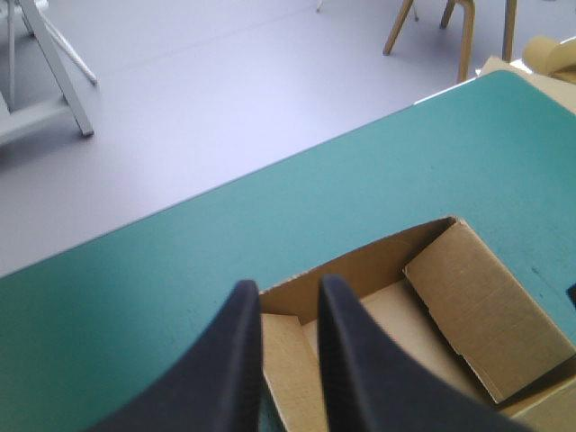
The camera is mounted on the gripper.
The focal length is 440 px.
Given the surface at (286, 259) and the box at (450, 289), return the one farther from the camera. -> the surface at (286, 259)
